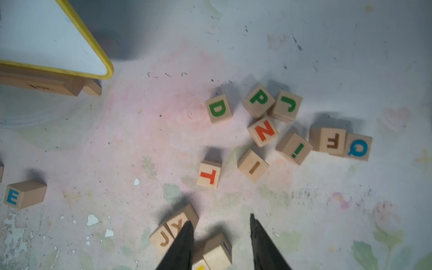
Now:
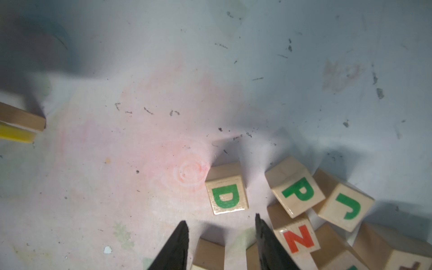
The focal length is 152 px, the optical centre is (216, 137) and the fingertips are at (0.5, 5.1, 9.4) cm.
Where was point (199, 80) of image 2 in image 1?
[198, 53]
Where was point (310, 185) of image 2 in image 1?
[264, 93]
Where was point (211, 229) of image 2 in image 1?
[211, 150]
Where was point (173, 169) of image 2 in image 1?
[184, 110]
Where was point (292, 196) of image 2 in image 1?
[256, 102]
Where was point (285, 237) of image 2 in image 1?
[256, 131]
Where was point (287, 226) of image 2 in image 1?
[256, 123]
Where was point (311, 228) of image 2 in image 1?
[270, 122]
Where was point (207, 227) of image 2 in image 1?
[208, 149]
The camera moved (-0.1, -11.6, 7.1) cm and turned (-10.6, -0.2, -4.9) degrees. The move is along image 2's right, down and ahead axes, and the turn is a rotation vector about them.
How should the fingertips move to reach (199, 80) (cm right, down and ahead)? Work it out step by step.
Match in image 1: (198, 53)
Lens distortion: small, but non-square pixels can throw off triangulation
Estimated depth ≈ 13.6 cm
Right of the camera ≈ -1.5 cm
Down from the camera ≈ -4.8 cm
From the fingertips = (right, down, depth) - fingertips = (-1.5, -4.8, 13.6) - (0.5, 5.1, 9.4) = (-2.0, -9.9, 4.2) cm
Between the fingers? no
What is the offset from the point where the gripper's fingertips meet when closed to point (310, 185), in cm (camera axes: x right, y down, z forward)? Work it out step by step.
Match in image 1: (264, 93)
Lens distortion: small
Corrected for the turn = (264, 93) rotated by (10.6, 0.2, 4.9) degrees = (273, 65)
Parallax in y = 65 - 185 = -120 px
Pixels from centre = 65 - 137 = -72 px
Depth = (focal length × move down - pixels from centre × move ahead) / parallax = (152 × (-11.6) - (-72) × 7.1) / (-120) = (-1763.2 - (-511.2)) / (-120) = -1252 / (-120) = 10.4 cm
Right of the camera ≈ 6.4 cm
Down from the camera ≈ 3.0 cm
From the fingertips = (right, down, depth) - fingertips = (6.4, 3.0, 10.4) - (0.5, 5.1, 9.4) = (5.9, -2.1, 1.0) cm
Between the fingers? no
